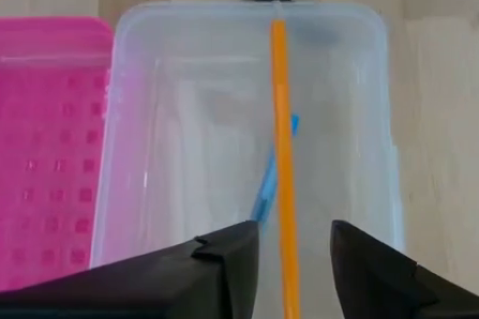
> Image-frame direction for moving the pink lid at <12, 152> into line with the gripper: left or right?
right
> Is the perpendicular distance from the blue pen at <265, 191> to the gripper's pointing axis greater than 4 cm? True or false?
false
